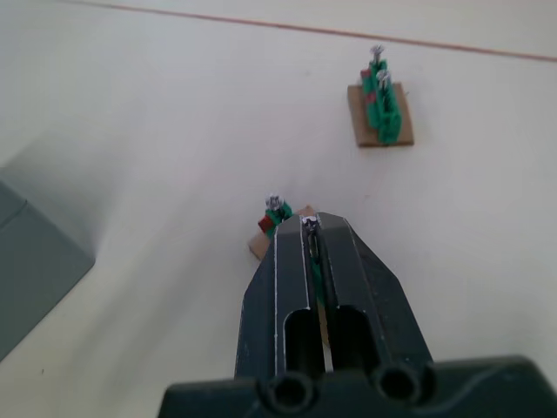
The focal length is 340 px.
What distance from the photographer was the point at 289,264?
0.243 feet

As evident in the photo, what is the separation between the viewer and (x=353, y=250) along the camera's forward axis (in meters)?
0.07

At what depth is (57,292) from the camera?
0.13 meters

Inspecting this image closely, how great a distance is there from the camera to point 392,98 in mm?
154

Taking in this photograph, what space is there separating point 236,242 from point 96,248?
0.198 ft

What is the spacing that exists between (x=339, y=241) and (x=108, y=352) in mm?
96

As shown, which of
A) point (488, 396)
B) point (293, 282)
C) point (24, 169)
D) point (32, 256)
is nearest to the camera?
point (488, 396)

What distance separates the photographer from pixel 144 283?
0.443 feet

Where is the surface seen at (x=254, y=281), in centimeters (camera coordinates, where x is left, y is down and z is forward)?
(0.5, 1.6, 7.3)

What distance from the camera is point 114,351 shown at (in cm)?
12.0

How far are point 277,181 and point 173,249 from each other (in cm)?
5.4

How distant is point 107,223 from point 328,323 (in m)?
0.12

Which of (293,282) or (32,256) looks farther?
(32,256)

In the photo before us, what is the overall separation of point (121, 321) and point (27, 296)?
0.04 m

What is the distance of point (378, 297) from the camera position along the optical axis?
0.214 feet

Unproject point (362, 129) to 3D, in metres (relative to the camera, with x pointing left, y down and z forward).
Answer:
(-0.041, -0.038, 0.169)

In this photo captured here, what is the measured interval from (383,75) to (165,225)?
117 mm

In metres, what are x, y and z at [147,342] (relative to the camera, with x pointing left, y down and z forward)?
(0.047, 0.048, 0.121)

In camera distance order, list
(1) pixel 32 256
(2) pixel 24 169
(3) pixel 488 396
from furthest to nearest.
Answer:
1. (2) pixel 24 169
2. (1) pixel 32 256
3. (3) pixel 488 396

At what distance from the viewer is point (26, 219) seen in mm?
110

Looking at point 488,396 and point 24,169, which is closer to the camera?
point 488,396

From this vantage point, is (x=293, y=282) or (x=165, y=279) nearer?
(x=293, y=282)

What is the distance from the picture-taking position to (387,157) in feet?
0.54
